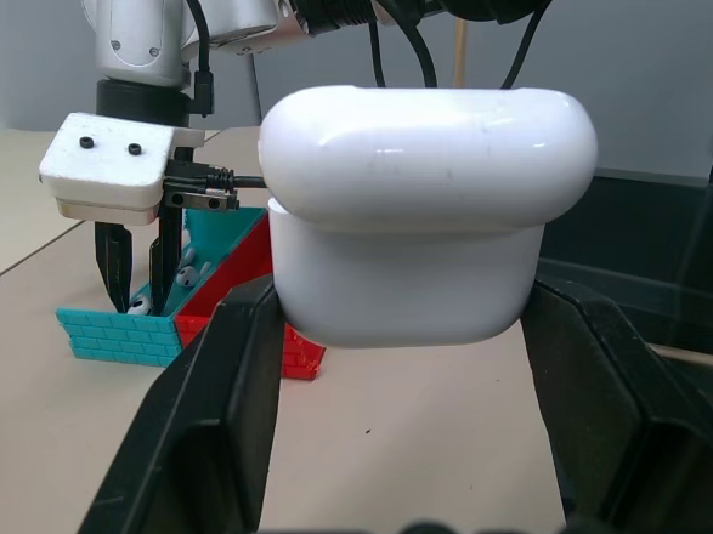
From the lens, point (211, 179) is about 231 mm away.
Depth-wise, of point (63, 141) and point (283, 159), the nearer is point (283, 159).
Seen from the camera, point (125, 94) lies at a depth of 238 mm.
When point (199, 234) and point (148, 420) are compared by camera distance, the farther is point (199, 234).
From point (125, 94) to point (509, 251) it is 227 mm.
